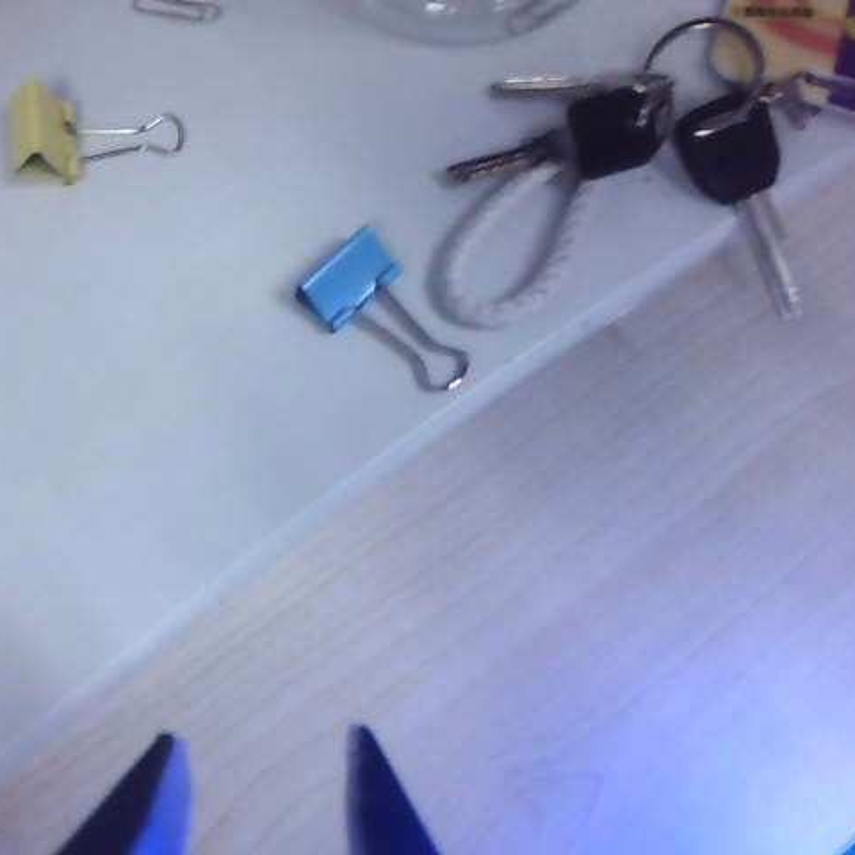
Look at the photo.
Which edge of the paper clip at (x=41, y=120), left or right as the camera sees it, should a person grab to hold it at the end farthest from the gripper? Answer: left
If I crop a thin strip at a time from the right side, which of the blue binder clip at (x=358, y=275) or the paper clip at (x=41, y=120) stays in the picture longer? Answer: the paper clip
